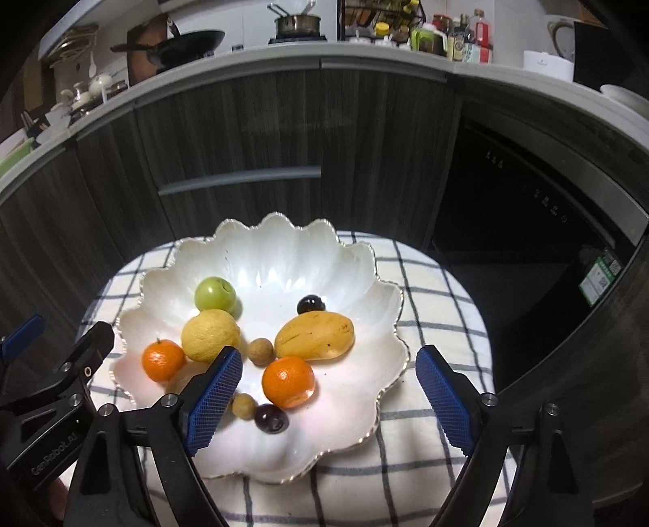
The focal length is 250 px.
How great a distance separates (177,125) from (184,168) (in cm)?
15.3

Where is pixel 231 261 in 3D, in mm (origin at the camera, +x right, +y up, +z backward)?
(-126, 24, -305)

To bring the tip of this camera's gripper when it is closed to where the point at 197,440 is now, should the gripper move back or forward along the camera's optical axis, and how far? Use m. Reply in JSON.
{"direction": "back", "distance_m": 0.068}

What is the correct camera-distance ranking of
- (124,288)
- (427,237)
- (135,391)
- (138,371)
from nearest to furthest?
(135,391)
(138,371)
(124,288)
(427,237)

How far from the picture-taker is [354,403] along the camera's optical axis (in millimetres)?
188

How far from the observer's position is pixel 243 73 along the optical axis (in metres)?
0.468

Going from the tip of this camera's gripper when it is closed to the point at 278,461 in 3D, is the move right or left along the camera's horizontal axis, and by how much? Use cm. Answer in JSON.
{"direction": "left", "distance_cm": 4.0}

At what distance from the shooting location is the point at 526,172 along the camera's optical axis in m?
0.342

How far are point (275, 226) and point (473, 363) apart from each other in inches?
11.21

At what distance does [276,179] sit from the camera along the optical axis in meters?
0.723

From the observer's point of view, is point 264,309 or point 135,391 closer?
point 135,391

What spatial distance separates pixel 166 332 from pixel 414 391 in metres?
0.274

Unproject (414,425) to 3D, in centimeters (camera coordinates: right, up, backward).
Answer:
(8.0, -13.6, -19.6)

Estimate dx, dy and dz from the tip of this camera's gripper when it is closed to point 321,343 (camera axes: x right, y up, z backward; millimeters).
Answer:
(-7, -20, -87)

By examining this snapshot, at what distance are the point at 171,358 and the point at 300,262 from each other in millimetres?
184

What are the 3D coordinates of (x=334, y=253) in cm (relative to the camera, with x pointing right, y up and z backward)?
(0.6, 2.9, -28.1)

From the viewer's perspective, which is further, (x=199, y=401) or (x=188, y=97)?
(x=188, y=97)

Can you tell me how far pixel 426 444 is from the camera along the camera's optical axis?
0.182m

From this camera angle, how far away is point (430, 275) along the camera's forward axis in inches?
12.90

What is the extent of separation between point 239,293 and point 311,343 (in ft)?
0.426

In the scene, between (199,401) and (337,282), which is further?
(337,282)

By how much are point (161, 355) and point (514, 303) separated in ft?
1.992

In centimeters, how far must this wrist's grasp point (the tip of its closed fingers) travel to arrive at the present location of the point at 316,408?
10.8

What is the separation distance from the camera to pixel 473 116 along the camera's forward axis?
467mm

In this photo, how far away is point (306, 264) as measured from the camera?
0.984 ft

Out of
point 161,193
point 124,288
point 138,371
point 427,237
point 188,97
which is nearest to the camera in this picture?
point 138,371

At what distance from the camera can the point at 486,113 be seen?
41.3 centimetres
